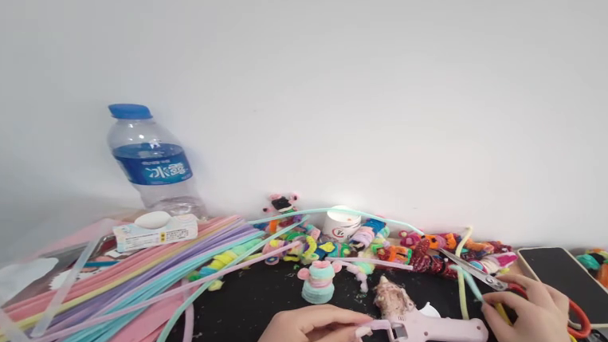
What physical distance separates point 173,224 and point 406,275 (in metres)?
0.33

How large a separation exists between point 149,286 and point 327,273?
193mm

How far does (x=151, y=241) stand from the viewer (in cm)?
36.6

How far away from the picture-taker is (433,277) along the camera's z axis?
0.30 m

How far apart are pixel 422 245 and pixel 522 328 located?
15.7 centimetres

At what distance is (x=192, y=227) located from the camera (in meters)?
0.36

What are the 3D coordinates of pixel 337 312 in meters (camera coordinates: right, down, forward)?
(0.030, 0.173, 0.205)

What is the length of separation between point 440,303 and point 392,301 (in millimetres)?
75

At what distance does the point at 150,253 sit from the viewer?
0.34 metres

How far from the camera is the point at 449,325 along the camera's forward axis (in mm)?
215

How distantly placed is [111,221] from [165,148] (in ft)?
0.61

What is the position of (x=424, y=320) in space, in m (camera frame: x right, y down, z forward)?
(0.131, 0.220, 0.223)

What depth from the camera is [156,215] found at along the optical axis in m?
0.38

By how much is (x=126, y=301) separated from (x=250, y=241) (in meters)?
0.14

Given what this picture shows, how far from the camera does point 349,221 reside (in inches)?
13.74

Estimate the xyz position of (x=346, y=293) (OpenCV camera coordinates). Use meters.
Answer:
(0.054, 0.212, 0.293)

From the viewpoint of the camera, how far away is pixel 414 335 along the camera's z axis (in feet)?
0.69

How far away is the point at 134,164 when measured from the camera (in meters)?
0.34
